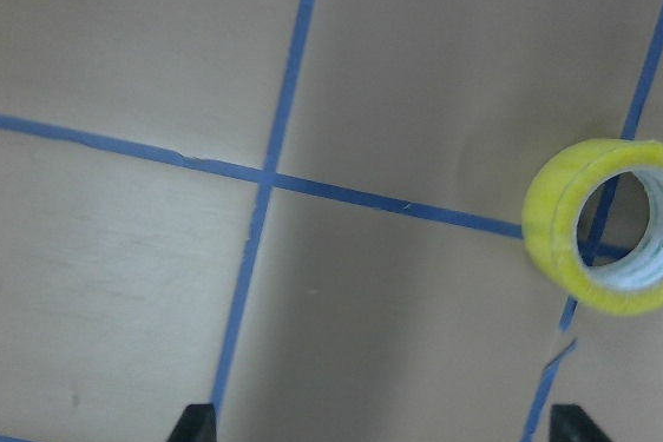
- the yellow tape roll at pixel (641,283) left or right of hand: right
- the yellow tape roll at pixel (641,283) distance along gripper axis (centimetres): 18.6
